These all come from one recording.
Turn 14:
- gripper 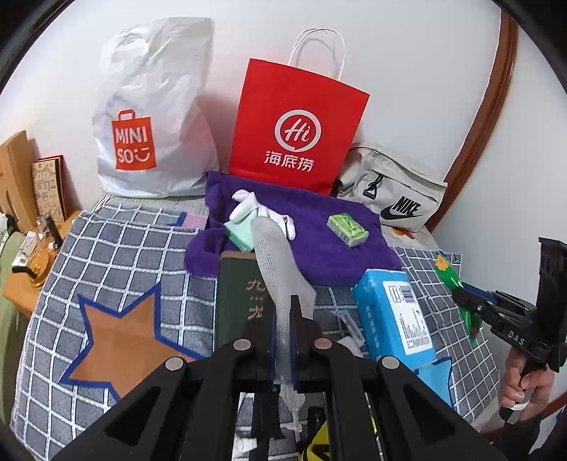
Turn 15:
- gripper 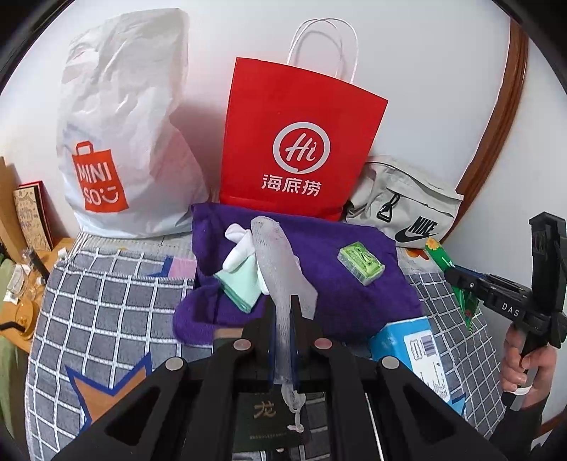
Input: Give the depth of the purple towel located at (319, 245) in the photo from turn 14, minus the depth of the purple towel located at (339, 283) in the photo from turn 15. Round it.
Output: 5 cm.
